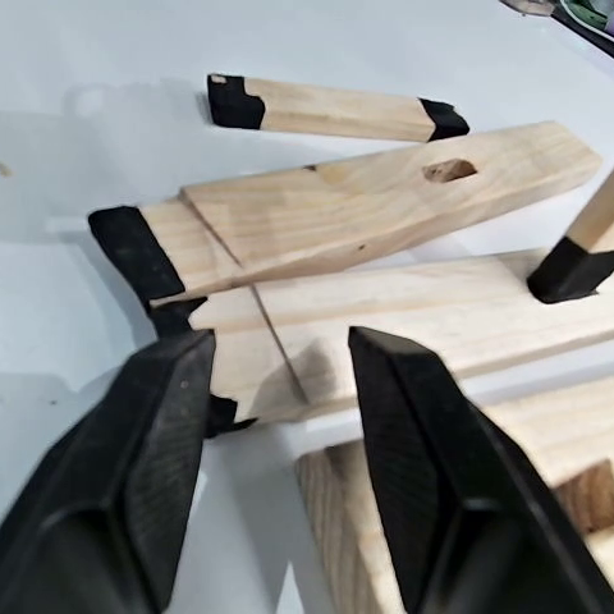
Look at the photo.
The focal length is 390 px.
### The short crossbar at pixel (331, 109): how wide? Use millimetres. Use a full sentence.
From the image, the width of the short crossbar at pixel (331, 109) is estimated at 27 millimetres.

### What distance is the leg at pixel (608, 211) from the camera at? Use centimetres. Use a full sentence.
From the viewpoint of this photo, the leg at pixel (608, 211) is 12.3 centimetres away.

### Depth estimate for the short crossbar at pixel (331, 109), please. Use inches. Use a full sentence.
The camera sees the short crossbar at pixel (331, 109) at a depth of 8.2 inches.

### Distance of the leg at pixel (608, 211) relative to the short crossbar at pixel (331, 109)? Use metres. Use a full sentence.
Between the short crossbar at pixel (331, 109) and the leg at pixel (608, 211), the distance is 0.137 metres.

